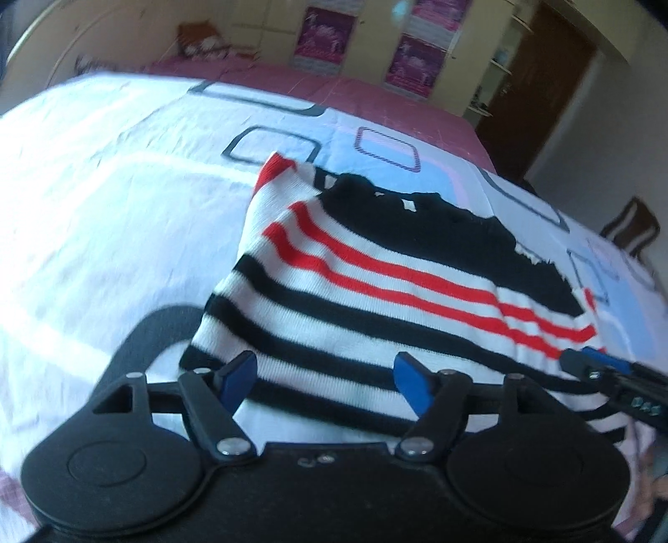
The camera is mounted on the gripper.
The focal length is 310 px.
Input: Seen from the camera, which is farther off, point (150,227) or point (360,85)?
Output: point (360,85)
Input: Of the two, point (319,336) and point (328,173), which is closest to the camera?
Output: point (319,336)
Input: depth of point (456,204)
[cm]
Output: 37.6 cm
